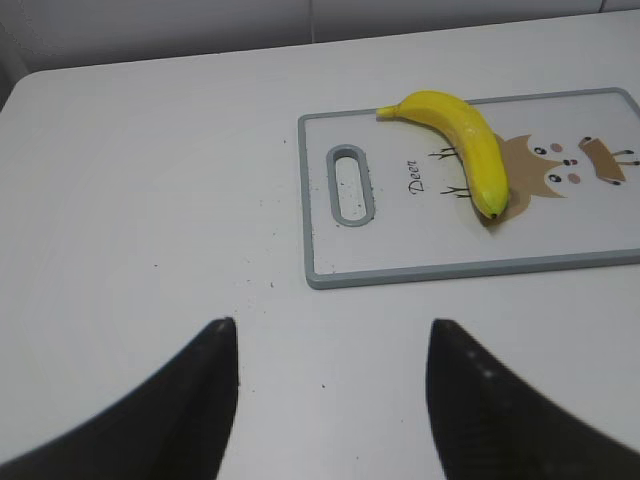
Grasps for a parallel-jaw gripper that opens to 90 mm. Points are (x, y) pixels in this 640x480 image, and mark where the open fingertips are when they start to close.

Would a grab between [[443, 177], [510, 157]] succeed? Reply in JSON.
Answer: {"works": true}

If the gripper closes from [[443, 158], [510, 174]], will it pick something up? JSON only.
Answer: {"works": true}

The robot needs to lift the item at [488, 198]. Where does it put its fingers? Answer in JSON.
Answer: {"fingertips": [[435, 161], [512, 157]]}

